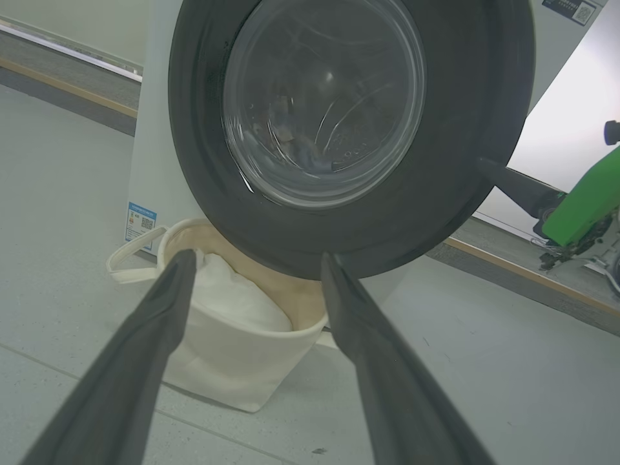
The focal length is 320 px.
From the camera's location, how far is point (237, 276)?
26.36 inches

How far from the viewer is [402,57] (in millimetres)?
472

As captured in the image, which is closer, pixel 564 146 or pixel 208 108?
pixel 208 108

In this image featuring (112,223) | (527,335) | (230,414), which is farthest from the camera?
(527,335)

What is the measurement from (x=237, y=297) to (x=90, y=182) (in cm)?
66.7

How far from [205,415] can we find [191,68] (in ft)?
1.876

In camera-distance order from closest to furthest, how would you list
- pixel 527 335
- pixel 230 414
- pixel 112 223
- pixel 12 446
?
pixel 12 446 < pixel 230 414 < pixel 112 223 < pixel 527 335

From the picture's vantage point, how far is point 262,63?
51.8 cm

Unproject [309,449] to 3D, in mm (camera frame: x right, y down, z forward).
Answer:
(-3, 375, 559)

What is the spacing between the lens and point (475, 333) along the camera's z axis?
1058mm

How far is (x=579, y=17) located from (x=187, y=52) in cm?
53.9

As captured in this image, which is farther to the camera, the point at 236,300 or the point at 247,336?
the point at 236,300

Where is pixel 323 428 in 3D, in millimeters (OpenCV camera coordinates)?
(24, 363, 601)

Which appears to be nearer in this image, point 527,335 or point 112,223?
point 112,223

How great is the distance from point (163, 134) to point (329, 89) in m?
0.315

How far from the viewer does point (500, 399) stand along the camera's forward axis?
86.7cm

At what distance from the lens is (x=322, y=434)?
0.592 m

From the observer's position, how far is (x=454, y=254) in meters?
1.399

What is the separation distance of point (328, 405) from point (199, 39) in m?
0.692

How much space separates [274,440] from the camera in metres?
0.545

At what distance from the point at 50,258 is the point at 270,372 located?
55.0 cm

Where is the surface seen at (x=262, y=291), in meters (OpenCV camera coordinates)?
(-0.104, 0.128, 0.688)

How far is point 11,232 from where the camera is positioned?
0.640 meters
